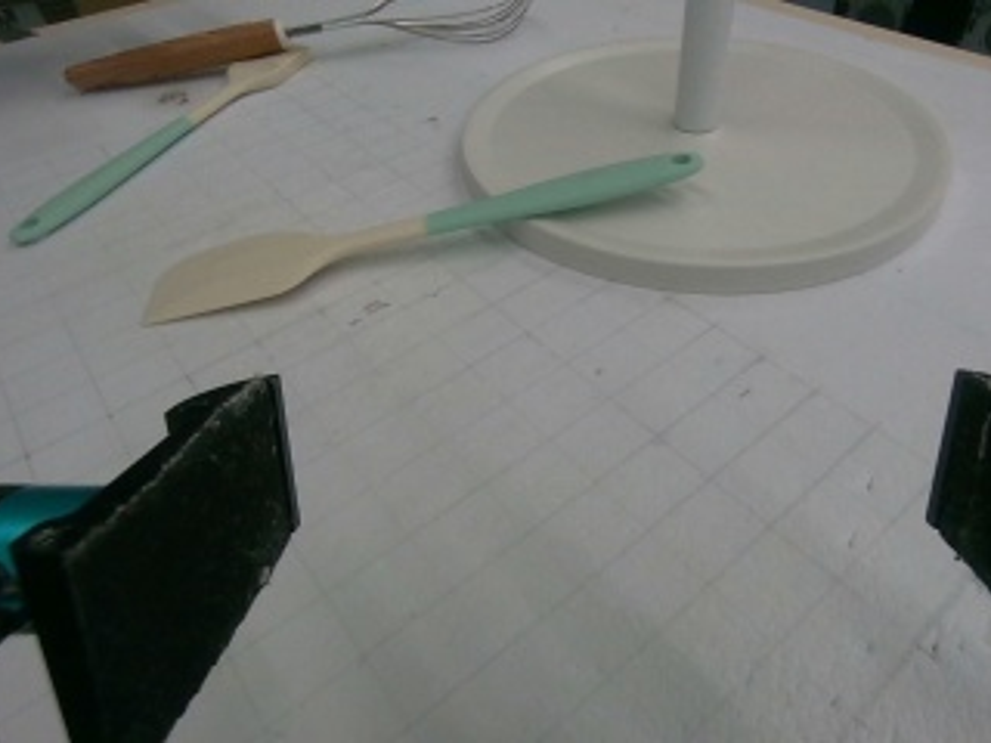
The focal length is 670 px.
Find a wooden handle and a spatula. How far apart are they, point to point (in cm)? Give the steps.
Wooden handle: pixel (199, 54), depth ~ 38.0 cm
Spatula: pixel (246, 270), depth ~ 24.7 cm
Offset in the image plane ~ 16.7 cm
Depth offset = 38.0 - 24.7 = 13.3 cm
Total distance = sqrt(offset in the image plane**2 + depth offset**2) = sqrt(16.7**2 + 13.3**2) = 21.3 cm
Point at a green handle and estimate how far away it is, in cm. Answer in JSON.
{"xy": [589, 187], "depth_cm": 24.3}
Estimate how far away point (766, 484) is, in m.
0.177
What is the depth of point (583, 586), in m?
0.160
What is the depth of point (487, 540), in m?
0.170
